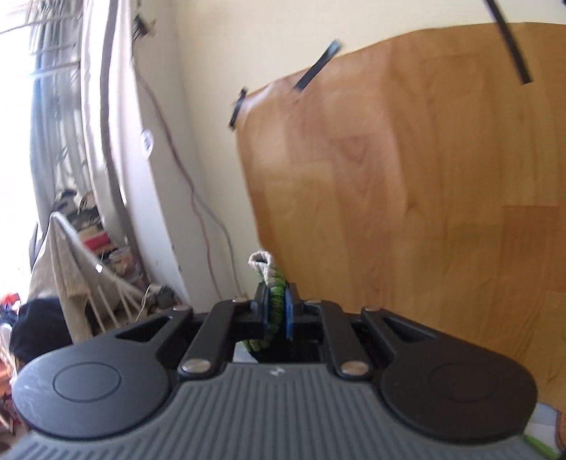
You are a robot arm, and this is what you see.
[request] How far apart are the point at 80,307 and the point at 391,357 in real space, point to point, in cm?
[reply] 76.9
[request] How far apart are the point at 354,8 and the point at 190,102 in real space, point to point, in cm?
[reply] 47.3
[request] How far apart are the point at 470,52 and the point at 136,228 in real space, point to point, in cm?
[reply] 96.8
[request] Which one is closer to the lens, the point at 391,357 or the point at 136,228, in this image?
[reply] point at 391,357
